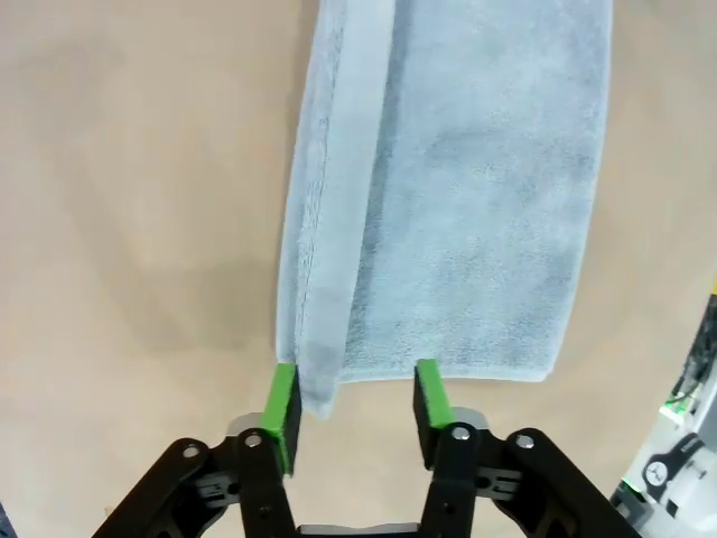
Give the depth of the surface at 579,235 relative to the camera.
About 220 mm from the camera.
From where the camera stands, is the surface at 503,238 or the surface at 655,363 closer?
Should be the surface at 503,238.
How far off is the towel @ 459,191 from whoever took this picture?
Around 189 mm.
